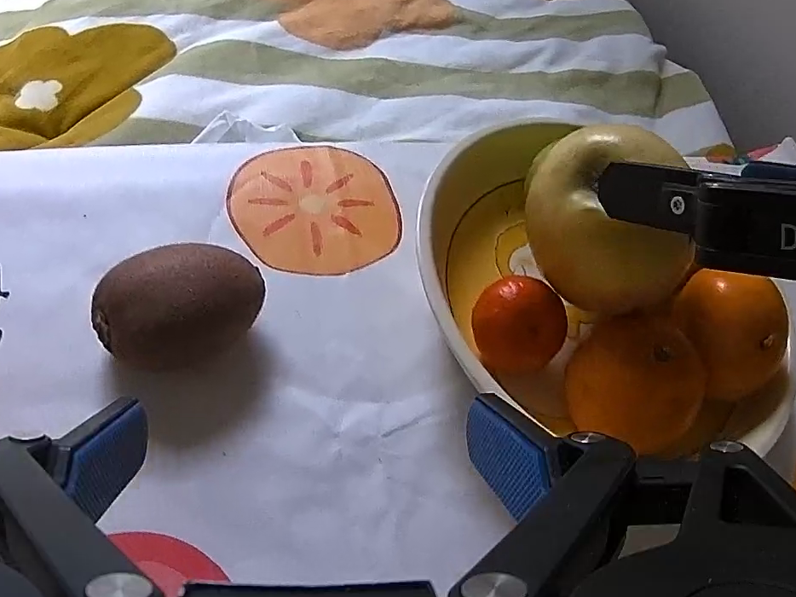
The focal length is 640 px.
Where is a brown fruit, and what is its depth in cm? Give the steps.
Position in the image: (173, 304)
Opposite edges: (96, 334), (260, 274)
Apparent size = √((260 - 96)² + (334 - 274)²) = 175 px
Real size ≈ 6.7 cm
Depth = focal length · real size / apparent size = 640 · 6.7 / 175 = 24.5 cm
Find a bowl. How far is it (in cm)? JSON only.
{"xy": [471, 216], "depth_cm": 30.0}
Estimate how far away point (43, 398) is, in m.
0.230
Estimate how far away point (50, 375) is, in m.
0.237
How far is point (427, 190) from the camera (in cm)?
26.9
